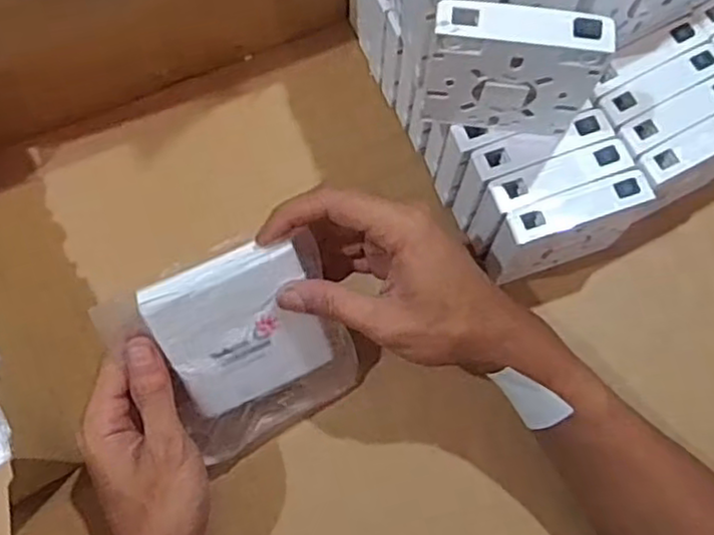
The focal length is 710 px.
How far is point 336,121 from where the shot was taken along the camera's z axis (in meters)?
0.515

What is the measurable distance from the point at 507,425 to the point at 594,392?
8.5 centimetres

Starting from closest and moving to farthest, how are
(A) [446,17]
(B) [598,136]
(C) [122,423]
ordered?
(A) [446,17] < (C) [122,423] < (B) [598,136]

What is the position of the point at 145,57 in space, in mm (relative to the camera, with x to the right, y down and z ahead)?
(-142, -141, 473)

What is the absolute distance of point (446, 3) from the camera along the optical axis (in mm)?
339

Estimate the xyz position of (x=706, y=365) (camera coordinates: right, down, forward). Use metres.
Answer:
(0.233, 0.065, 0.471)

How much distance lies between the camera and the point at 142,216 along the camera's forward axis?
49.9cm

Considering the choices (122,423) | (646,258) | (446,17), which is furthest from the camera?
(646,258)

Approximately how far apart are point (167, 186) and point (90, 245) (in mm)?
67

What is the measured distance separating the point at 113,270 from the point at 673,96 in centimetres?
37.7

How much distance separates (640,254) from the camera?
0.488 m

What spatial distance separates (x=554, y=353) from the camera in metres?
0.377

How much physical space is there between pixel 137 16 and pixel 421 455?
325 millimetres

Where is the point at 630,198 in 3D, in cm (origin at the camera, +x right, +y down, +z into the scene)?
(15.7, -3.9, 40.5)

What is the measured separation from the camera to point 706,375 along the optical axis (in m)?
0.468

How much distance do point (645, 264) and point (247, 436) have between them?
0.957 feet

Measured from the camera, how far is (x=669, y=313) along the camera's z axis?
18.91 inches

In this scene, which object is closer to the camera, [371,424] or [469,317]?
[469,317]

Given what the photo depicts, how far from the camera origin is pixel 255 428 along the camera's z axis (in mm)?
427

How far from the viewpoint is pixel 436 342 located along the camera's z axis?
0.365 m

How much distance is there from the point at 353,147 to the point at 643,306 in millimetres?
230

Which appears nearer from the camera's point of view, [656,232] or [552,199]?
[552,199]

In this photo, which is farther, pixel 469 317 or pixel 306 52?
pixel 306 52
